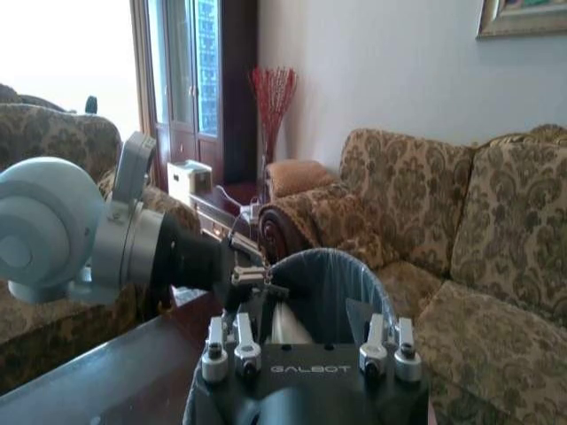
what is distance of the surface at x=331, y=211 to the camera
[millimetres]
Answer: 1548 millimetres
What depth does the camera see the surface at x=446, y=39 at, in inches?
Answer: 66.5 inches
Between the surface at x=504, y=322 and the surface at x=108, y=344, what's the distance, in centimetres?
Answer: 148.7 centimetres
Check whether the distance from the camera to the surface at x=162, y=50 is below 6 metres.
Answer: yes
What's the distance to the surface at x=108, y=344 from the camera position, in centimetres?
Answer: 88.9 centimetres
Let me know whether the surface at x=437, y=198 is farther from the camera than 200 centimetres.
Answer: no
